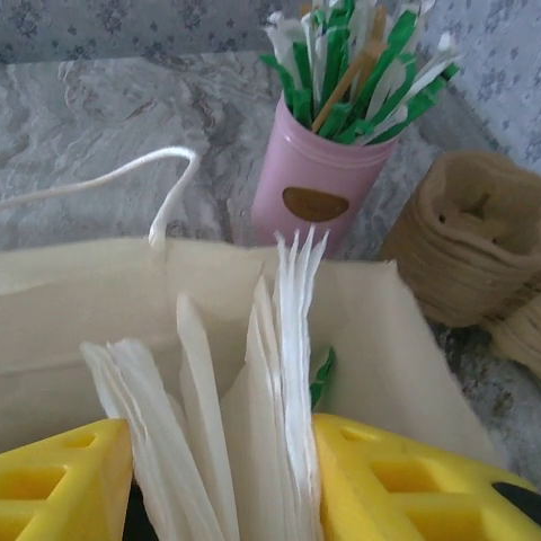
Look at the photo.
The forward offset of the pink straw cup from the gripper's fingertips along the tool axis is 11.4 inches.
The left/right displacement of the pink straw cup relative to the tool tip is 3.5 inches right.
